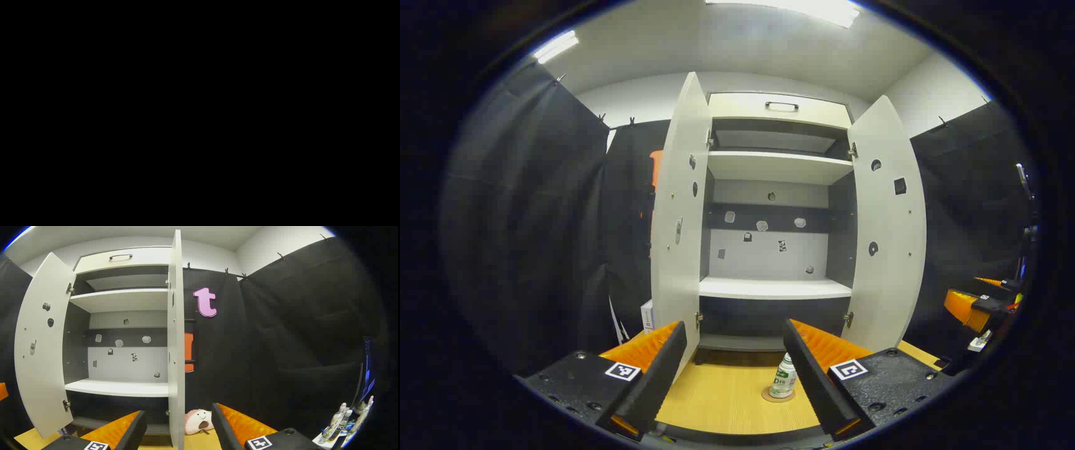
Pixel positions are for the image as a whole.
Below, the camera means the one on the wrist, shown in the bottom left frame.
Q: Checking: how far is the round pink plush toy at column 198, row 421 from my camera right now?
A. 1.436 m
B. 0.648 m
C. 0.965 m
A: B
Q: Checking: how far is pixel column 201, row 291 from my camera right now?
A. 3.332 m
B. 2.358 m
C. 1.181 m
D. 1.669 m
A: C
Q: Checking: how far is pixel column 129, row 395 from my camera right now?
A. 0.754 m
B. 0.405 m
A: B
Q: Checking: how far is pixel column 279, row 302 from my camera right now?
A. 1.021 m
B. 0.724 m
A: A
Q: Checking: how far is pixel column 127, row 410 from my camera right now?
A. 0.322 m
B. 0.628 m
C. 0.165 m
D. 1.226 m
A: B
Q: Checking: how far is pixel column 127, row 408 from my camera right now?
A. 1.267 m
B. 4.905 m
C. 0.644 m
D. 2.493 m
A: C
